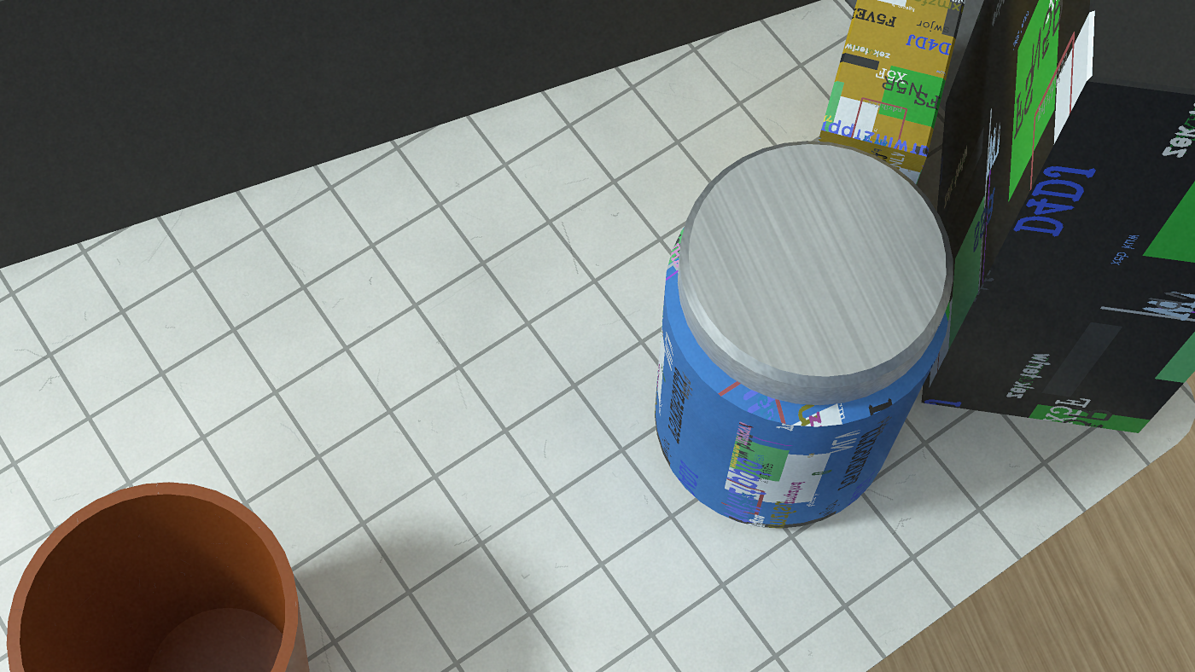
Query: How far is pixel <335, 190> from me, looking through this camera (centimetres)?
Result: 50.9
Query: camera distance: pixel <700, 125> less than the jar seen at <798, 330>? True or false?
Result: false
Query: Looking at this photo, what's the depth of pixel <61, 596> (centimetres)?
Result: 39.7
Query: How far is pixel <105, 199> from where the picture was taken (centimetres)?
Result: 48.7
Query: Find the depth of pixel <941, 388>. (in centimetres)
Result: 46.8
Query: Estimate the distance from the camera to pixel <166, 269>. (in centimetres)
Result: 49.9
